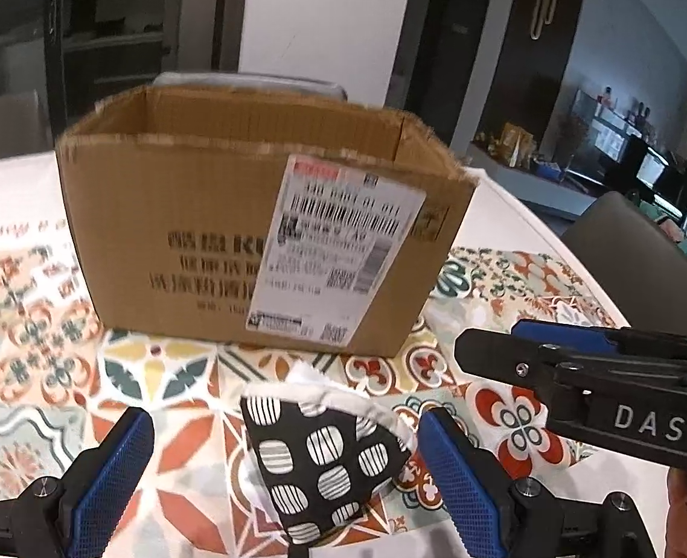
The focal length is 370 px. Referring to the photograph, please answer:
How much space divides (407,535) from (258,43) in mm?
1380

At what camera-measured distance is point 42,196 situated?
1.147ft

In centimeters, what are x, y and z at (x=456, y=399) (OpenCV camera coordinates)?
(8.7, 8.8, 26.2)

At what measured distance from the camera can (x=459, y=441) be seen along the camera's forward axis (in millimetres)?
94

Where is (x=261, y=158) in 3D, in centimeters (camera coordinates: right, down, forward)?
(-3.7, -5.7, 16.4)

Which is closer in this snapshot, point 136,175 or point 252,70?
point 136,175

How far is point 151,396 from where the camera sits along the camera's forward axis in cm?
20.4

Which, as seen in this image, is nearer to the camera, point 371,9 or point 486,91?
point 371,9

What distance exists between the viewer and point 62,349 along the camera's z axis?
0.680 ft

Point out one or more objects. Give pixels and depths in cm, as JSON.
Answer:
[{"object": "black-and-white patterned oven mitt", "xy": [327, 457], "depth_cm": 15.5}, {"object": "open cardboard box", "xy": [253, 215], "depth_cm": 18.3}]

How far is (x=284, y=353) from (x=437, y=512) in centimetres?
15.2

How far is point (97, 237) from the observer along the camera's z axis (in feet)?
0.586

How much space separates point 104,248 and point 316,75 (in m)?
1.279

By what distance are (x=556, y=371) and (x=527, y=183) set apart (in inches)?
101.27

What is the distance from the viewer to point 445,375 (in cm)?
27.7

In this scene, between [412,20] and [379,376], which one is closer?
[379,376]

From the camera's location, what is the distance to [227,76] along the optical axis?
556 mm

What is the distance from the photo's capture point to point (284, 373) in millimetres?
245
